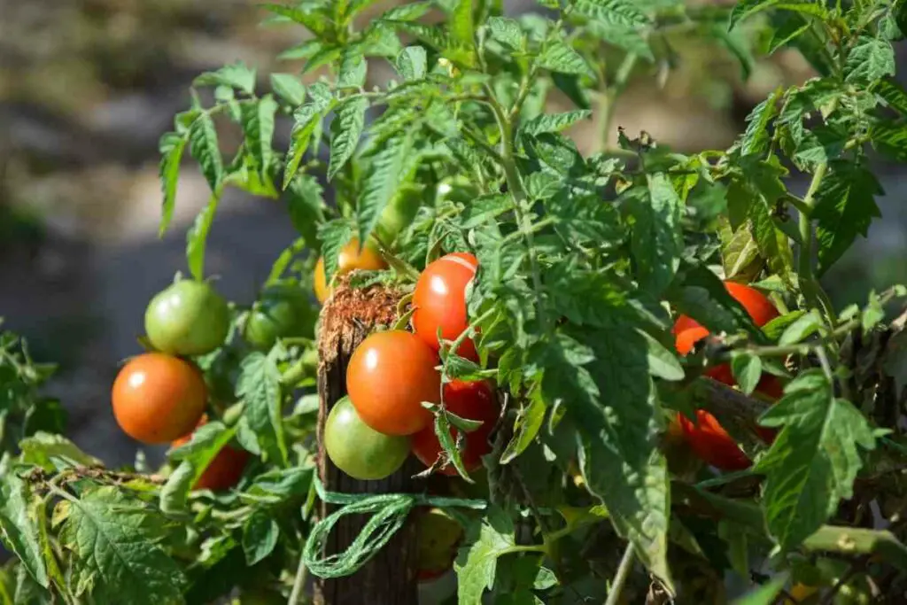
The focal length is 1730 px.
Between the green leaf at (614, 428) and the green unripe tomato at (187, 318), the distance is 370 mm.
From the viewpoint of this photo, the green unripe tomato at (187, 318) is 1059 mm away.
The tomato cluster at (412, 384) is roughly 79 mm across.
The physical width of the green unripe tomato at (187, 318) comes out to 46 mm.
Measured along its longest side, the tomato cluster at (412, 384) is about 125 mm.
